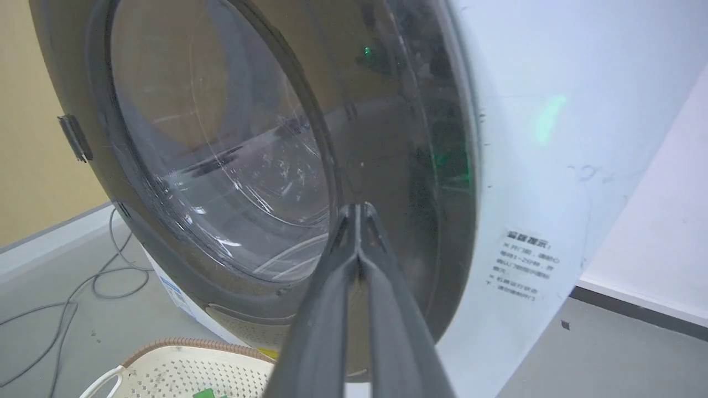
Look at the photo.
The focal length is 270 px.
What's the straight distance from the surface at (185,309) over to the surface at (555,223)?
27.9 inches
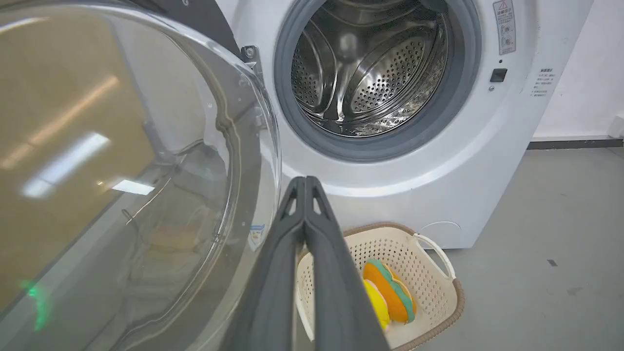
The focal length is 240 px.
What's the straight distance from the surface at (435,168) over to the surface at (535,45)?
10.2 inches
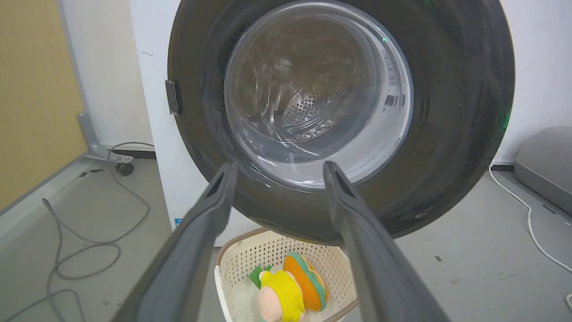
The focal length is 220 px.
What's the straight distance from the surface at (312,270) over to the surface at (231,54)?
19.9 inches
